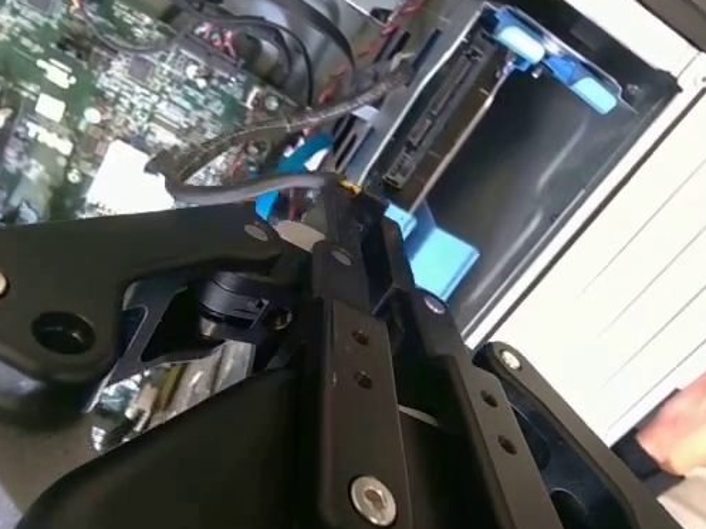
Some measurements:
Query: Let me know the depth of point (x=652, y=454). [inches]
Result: About 25 in
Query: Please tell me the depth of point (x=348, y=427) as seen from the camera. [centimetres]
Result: About 7 cm
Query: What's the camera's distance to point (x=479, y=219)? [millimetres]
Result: About 263 mm
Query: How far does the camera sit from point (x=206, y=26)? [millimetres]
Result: About 293 mm
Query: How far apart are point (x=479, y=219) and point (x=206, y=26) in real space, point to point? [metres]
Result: About 0.18 m
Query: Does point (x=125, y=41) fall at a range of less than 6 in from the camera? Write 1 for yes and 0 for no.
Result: 0
